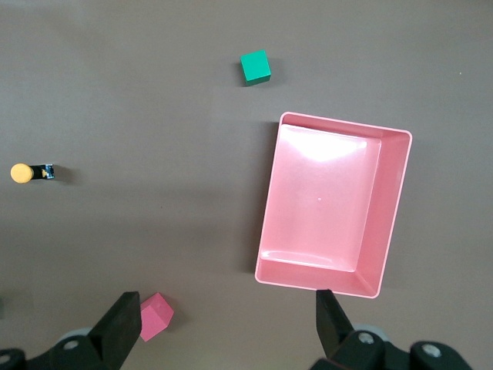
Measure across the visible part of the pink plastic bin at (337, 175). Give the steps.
Physical size ≈ 24.9 cm
Edge pixels: (268, 196), (394, 216)
Size in pixels = sqrt((394 - 268)^2 + (216 - 196)^2) = 128 px
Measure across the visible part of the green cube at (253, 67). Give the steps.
Physical size ≈ 4.8 cm
Edge pixels: (243, 70), (268, 64)
Size in pixels = sqrt((268 - 243)^2 + (70 - 64)^2) = 26 px
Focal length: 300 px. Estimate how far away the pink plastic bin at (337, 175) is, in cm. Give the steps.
Depth = focal length * physical size / size in pixels = 300 * 24.9 / 128 = 58.4 cm
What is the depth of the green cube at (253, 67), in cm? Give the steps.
Depth = focal length * physical size / size in pixels = 300 * 4.8 / 26 = 55.4 cm
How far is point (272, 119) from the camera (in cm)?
62.3
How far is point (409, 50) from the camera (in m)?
0.602
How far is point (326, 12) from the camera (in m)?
0.594
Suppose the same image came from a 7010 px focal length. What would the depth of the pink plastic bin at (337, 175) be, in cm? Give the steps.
Depth = focal length * physical size / size in pixels = 7010 * 24.9 / 128 = 1363.7 cm
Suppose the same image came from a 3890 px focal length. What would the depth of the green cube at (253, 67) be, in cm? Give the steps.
Depth = focal length * physical size / size in pixels = 3890 * 4.8 / 26 = 718.2 cm
